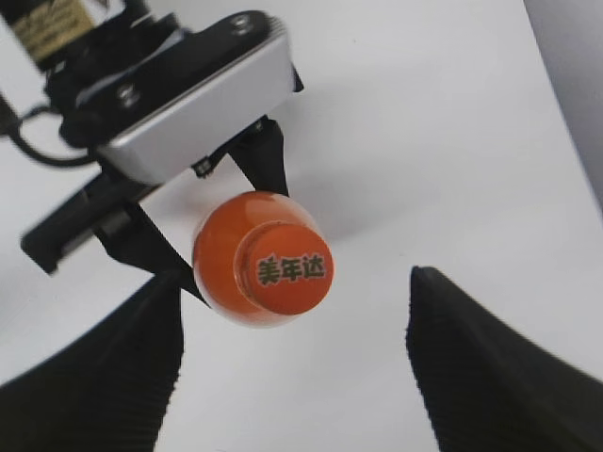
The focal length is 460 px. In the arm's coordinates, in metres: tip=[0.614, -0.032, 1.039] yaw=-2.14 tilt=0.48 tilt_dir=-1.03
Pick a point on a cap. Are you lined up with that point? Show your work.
Cap: at (284, 268)
Where the gripper would land: (278, 288)
Error right in the image: about 0.002 m
Error up in the image: about 0.006 m
Image right, in the arm's axes = (cos(yaw), sin(yaw)) = (cos(-2.14), sin(-2.14)) = (-0.539, -0.842)
Image up, in the arm's axes = (-sin(yaw), cos(yaw)) = (0.842, -0.539)
Move = error right * image right + error up * image up = 0.002 * (-0.539, -0.842) + 0.006 * (0.842, -0.539) = (0.004, -0.005) m
Goal = tip + move = (0.614, -0.032) + (0.004, -0.005) = (0.618, -0.037) m
Distance to move = sqrt(0.004^2 + (-0.005)^2) = 0.006 m
Lined up (within 0.02 m)? 0.006 < 0.02, so yes
